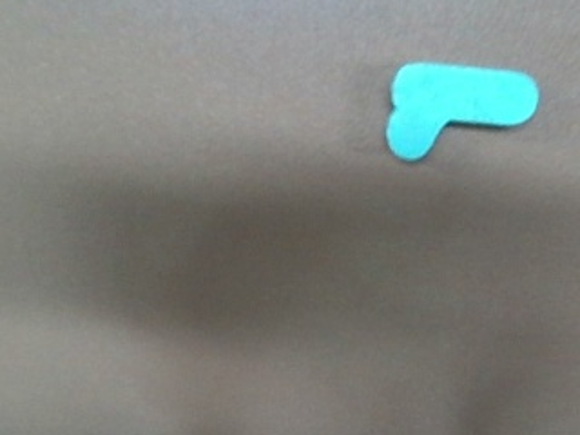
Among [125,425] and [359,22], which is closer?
[359,22]

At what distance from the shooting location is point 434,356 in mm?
141

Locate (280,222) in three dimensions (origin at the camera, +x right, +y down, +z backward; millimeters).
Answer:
(-2, 1, -136)

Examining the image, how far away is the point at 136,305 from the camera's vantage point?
142mm

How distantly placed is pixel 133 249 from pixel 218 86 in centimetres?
3.5

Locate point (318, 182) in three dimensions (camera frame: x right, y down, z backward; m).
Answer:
(0.005, -0.006, -0.134)

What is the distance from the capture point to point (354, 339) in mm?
141

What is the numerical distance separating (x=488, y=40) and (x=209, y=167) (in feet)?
0.182

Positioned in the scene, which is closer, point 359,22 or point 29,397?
point 359,22

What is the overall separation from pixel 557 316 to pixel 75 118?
0.100m

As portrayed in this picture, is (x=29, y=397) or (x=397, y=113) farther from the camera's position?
(x=29, y=397)

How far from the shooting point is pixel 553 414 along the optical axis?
14.2 centimetres

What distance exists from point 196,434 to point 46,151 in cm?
6.4

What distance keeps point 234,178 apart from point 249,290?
2.2 centimetres

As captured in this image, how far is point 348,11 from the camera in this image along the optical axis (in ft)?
0.418

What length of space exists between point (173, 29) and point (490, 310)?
0.079m

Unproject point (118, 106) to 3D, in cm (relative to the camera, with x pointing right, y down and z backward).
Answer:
(-3.1, -2.0, -13.3)

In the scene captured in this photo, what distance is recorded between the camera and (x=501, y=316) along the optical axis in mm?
138

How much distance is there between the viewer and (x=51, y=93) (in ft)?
0.438

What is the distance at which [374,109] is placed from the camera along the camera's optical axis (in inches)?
5.15

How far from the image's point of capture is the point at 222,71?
5.15 inches
